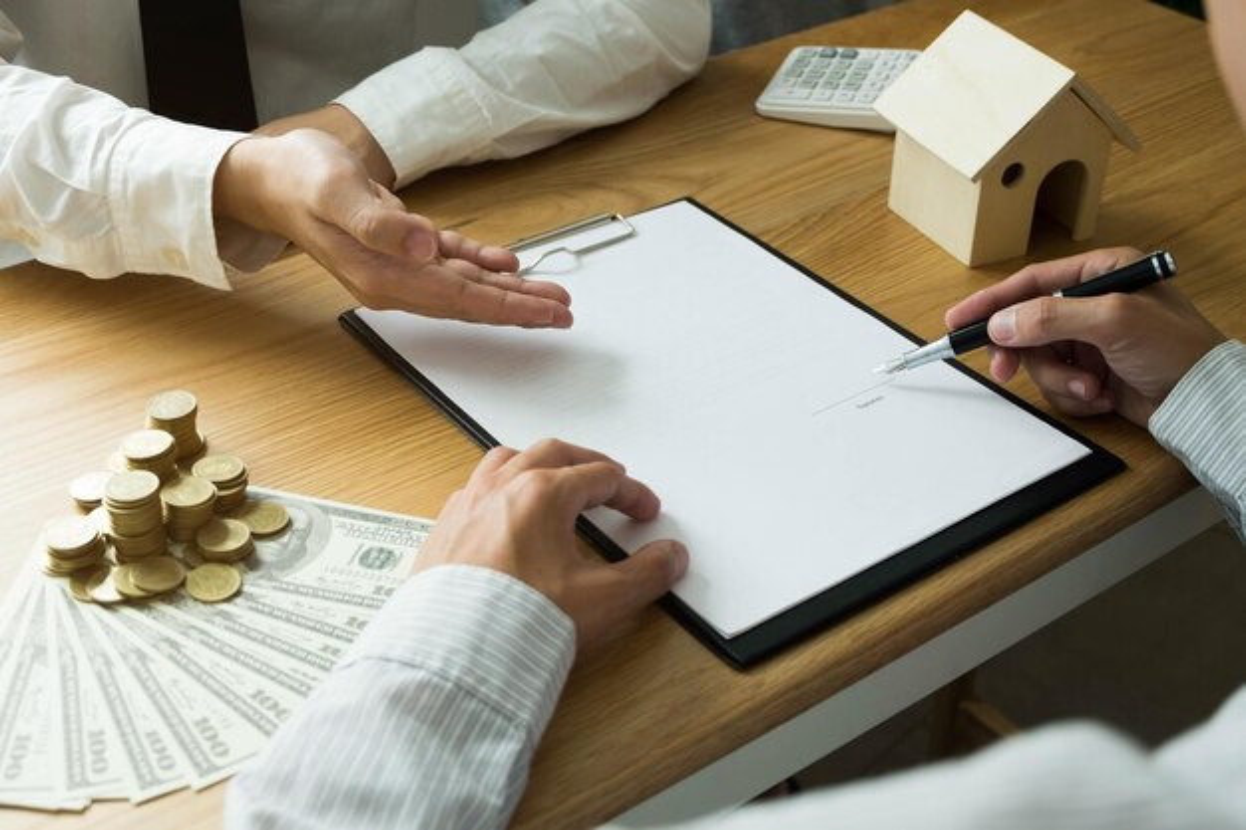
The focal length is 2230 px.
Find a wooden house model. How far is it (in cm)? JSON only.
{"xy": [996, 142], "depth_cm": 111.1}
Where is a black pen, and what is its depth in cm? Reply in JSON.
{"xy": [1089, 287], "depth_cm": 104.3}
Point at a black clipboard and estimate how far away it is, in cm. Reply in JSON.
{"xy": [860, 582], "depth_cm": 92.5}
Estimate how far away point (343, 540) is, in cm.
95.2
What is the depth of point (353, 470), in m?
0.995
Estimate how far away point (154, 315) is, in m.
1.111
